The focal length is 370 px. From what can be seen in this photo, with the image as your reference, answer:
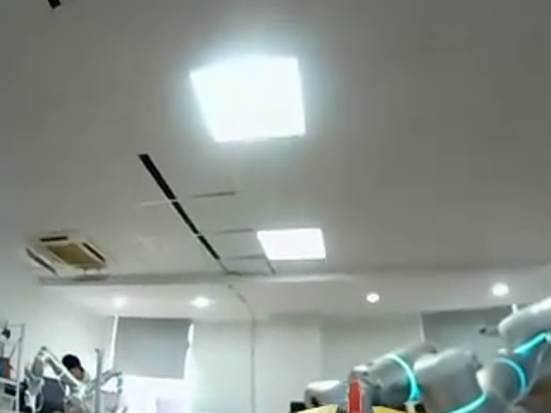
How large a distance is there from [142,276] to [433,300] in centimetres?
381.9

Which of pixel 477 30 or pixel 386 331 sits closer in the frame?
pixel 477 30

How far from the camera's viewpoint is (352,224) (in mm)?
3145

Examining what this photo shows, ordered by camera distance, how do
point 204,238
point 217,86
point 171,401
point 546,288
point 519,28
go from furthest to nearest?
point 171,401
point 546,288
point 204,238
point 217,86
point 519,28

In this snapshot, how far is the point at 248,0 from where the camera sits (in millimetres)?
1491

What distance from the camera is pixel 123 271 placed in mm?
4278

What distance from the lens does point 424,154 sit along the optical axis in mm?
2276

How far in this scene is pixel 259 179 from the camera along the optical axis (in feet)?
8.77

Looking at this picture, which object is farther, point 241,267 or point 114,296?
point 114,296

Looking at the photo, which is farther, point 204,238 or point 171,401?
point 171,401

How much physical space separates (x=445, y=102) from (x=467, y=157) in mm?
573

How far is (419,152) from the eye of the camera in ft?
7.45

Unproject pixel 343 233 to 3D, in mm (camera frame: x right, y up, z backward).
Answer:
(616, -242, -3268)

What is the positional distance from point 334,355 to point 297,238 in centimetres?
237.3

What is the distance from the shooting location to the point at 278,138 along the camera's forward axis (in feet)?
7.49

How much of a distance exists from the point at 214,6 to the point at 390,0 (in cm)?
79.4

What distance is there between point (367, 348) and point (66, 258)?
423.5 centimetres

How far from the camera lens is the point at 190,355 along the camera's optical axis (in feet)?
17.38

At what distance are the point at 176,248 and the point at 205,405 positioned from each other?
2683mm

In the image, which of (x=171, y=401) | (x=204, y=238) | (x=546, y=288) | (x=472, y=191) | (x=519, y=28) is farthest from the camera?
(x=171, y=401)

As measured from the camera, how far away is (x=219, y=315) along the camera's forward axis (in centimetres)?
537.8

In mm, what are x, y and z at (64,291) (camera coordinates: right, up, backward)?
(-3319, -1141, -4834)

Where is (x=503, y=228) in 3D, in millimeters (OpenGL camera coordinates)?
(2165, -165, -3000)
